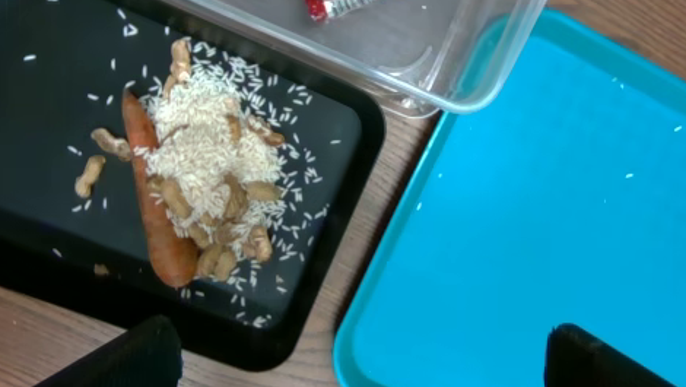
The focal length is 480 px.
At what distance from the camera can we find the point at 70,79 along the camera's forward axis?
0.30 m

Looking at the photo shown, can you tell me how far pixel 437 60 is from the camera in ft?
1.02

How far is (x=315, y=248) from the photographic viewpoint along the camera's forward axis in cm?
32.9

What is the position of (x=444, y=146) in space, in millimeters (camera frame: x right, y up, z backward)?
(70, 32, -325)

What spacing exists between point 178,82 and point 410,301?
216mm

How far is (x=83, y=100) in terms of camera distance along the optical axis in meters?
0.30

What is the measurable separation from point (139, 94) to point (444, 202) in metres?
0.21

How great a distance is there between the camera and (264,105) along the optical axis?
312 millimetres

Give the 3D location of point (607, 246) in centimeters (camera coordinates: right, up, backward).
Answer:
(19.7, -3.9, -34.4)

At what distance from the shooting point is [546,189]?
33.5 cm

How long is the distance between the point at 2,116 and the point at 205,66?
13.0cm

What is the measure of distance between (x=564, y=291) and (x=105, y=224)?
0.33 meters

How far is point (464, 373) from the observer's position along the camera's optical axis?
1.156ft

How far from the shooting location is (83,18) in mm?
298

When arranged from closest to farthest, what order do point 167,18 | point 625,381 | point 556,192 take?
1. point 625,381
2. point 167,18
3. point 556,192

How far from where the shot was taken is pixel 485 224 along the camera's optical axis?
0.34 meters

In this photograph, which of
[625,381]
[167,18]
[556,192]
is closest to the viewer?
[625,381]

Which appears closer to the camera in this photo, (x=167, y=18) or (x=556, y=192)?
(x=167, y=18)

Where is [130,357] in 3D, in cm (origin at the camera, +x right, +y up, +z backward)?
(-3.4, -2.6, -7.9)

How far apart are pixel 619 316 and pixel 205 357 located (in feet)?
0.99

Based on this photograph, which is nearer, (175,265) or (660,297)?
(175,265)

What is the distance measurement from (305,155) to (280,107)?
36 millimetres

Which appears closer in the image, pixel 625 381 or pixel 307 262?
pixel 625 381
